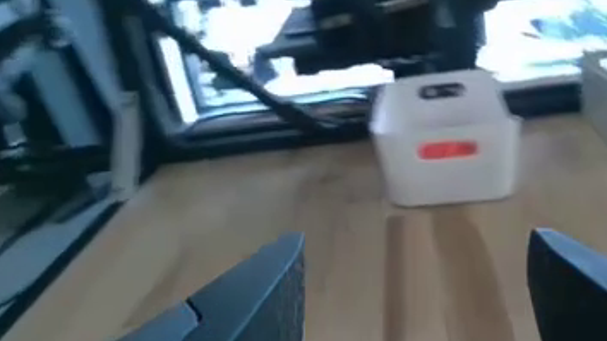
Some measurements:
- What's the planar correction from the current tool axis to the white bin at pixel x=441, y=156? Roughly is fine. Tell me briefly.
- Go 55 millimeters right and 128 millimeters down.
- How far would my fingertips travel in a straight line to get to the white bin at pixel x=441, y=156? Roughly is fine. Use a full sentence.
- Measured at the fingertips, my distance to the white bin at pixel x=441, y=156 is 417 millimeters.
